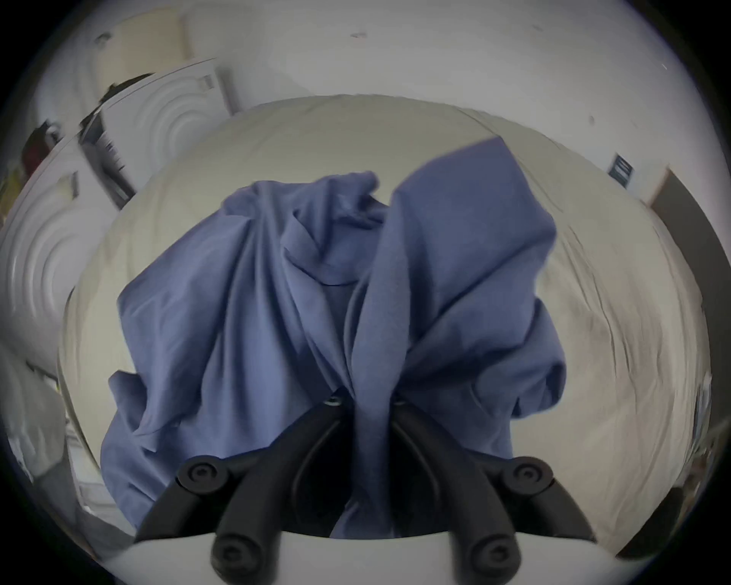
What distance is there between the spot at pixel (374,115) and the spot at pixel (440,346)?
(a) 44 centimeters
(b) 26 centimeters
a

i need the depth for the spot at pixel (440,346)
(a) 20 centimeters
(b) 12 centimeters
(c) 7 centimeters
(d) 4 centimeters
b

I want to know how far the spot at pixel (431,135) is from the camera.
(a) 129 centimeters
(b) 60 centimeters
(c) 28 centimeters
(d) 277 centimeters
c

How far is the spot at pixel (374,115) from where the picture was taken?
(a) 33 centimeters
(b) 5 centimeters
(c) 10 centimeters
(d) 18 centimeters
a

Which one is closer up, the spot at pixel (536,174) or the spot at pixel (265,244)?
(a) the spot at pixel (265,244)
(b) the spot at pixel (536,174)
a

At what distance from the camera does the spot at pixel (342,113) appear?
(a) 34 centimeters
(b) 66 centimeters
a

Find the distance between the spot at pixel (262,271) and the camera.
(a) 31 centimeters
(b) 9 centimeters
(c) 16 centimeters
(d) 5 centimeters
c

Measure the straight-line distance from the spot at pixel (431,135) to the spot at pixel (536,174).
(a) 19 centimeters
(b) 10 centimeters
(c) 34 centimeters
a

